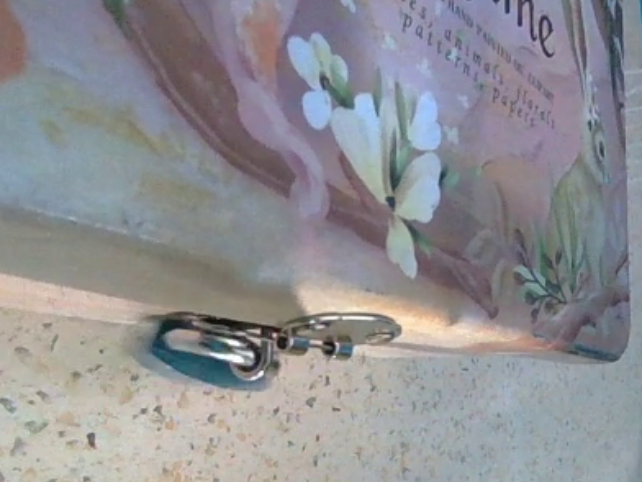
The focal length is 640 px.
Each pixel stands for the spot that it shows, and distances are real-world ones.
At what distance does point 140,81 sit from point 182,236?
1.6 centimetres

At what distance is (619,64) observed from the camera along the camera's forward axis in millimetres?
194

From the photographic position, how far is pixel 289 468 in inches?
7.38

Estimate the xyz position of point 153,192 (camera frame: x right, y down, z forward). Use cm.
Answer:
(-1.6, -0.5, 6.5)

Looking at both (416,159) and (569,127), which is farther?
(569,127)

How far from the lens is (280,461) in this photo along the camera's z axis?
18.6 centimetres

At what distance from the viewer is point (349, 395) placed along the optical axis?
21.1 centimetres

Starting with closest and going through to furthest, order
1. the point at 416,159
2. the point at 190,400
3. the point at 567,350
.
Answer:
the point at 416,159
the point at 567,350
the point at 190,400

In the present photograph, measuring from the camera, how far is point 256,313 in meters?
0.09

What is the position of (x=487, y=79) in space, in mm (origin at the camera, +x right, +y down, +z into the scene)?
(32, -31, 124)

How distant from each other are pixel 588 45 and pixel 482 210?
0.09 m

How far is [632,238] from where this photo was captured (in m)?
0.48

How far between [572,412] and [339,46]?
328 mm

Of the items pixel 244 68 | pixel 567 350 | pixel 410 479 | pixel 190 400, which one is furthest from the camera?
pixel 410 479

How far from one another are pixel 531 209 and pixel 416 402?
0.13 m

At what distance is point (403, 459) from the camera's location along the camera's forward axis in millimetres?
230

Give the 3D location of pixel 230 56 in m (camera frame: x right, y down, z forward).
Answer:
(-0.010, -0.021, 0.075)

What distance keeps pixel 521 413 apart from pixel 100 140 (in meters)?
0.29

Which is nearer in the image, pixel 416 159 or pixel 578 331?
pixel 416 159

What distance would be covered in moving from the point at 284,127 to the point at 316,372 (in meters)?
0.13

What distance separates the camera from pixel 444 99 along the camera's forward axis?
0.11m

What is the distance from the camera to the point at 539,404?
0.32 metres

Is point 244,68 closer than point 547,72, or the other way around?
point 244,68
